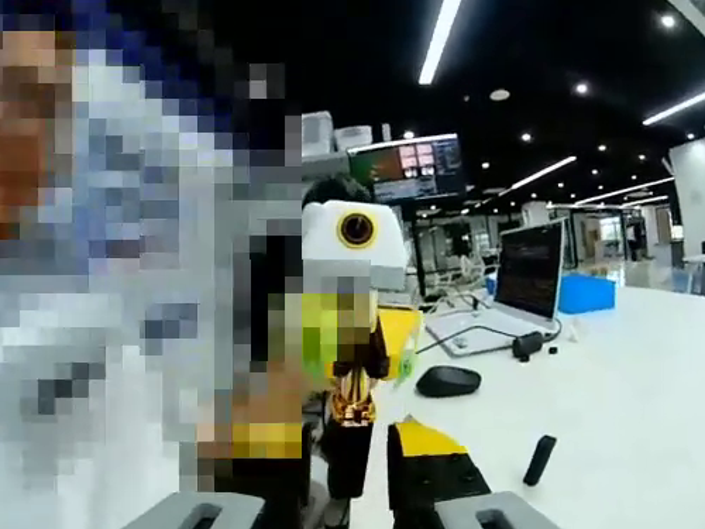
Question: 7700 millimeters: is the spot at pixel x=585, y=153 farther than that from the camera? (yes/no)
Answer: no

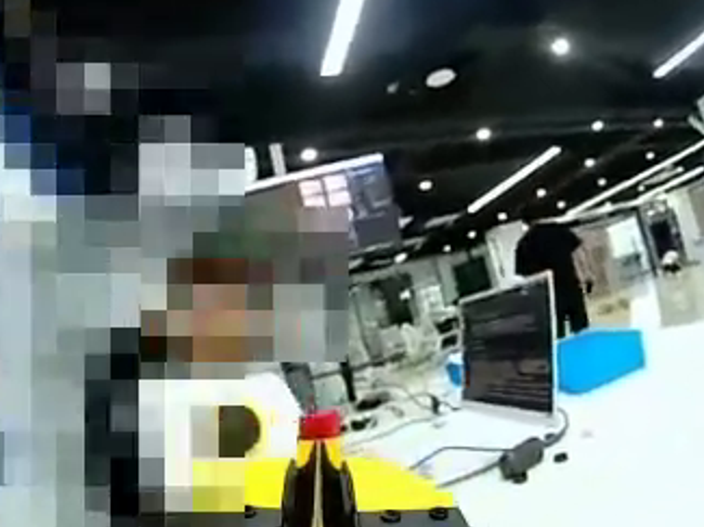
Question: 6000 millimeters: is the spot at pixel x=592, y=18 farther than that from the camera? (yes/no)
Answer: no

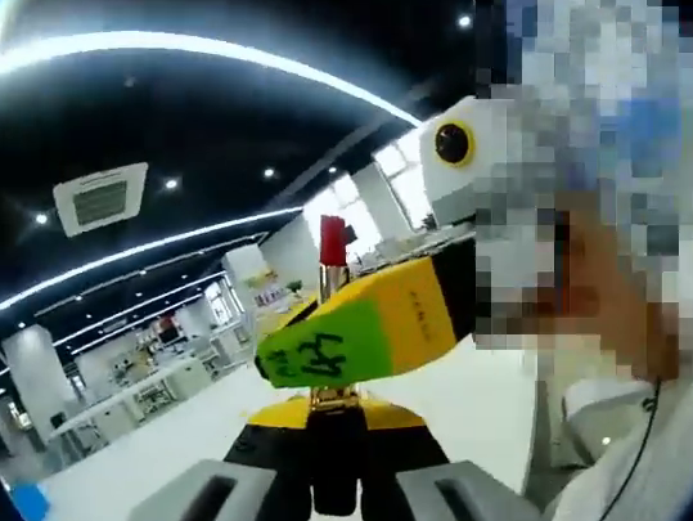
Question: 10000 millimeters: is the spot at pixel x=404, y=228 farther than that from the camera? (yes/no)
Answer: no

